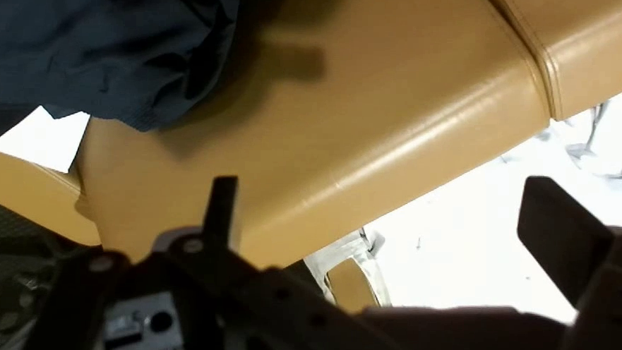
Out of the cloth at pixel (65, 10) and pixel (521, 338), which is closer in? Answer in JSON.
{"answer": "pixel (521, 338)"}
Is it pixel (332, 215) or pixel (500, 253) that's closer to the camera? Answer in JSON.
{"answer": "pixel (332, 215)"}
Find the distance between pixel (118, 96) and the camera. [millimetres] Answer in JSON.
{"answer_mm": 570}
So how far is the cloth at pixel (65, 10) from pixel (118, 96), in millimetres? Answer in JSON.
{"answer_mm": 106}
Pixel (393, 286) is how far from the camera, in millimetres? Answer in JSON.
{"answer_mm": 1116}
